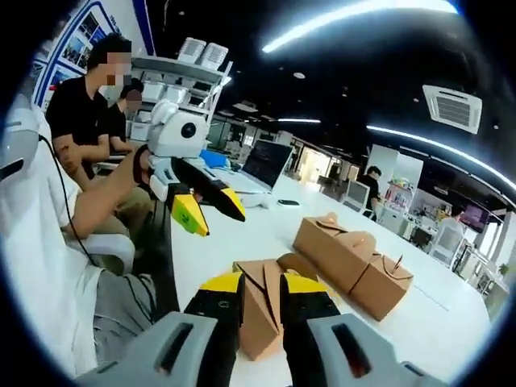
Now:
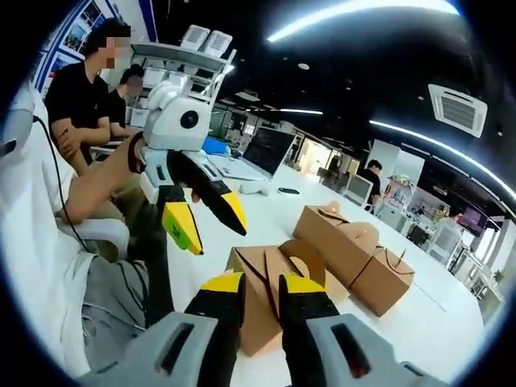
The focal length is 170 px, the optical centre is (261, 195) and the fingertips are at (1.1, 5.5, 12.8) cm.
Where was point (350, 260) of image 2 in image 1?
[348, 268]
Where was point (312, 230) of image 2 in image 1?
[311, 241]
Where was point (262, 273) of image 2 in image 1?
[261, 284]
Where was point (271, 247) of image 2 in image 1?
[269, 261]
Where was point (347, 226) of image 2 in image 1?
[344, 236]
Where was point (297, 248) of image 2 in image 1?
[294, 262]
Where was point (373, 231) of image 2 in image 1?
[370, 239]
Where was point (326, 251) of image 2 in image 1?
[324, 260]
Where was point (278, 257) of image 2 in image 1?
[276, 269]
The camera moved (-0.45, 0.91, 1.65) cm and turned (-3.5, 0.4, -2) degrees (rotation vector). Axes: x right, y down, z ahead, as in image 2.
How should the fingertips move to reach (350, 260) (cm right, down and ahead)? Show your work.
Match in image 1: (348, 268)
Lens distortion: too large to triangulate
Estimated depth ≈ 26.6 cm
Right of the camera ≈ 16.3 cm
Down from the camera ≈ 12.1 cm
Offset = (right, down, depth) − fingertips = (16.3, 12.1, 26.6) − (1.1, 5.5, 12.8) = (15.2, 6.6, 13.8) cm
Between the fingers? no
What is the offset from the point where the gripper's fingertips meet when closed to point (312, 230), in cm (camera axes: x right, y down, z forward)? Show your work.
Match in image 1: (311, 241)
Lens distortion: small
Corrected for the turn = (311, 241) rotated by (3.5, -0.4, 2) degrees = (308, 232)
Disparity in x = 308 − 312 = -4 px, too small to triangulate
Estimated depth ≈ 35.6 cm
Right of the camera ≈ 11.1 cm
Down from the camera ≈ 7.9 cm
Offset = (right, down, depth) − fingertips = (11.1, 7.9, 35.6) − (1.1, 5.5, 12.8) = (10.0, 2.4, 22.8) cm
Between the fingers? no
